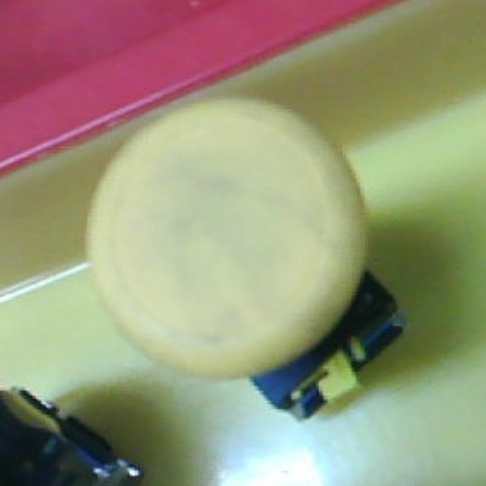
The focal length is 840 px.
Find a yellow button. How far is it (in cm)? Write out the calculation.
Position in the image: (229, 243)
Opposite edges: (100, 292), (356, 183)
Span in the image = √((356 − 100)² + (292 − 183)²) = 278 px
Physical span ≈ 3.8 cm
Depth = focal length × physical span ÷ span in the image = 840 × 3.8 ÷ 278 = 11.5 cm
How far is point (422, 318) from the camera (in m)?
0.182
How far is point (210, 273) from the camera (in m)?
0.111
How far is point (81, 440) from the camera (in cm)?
16.8
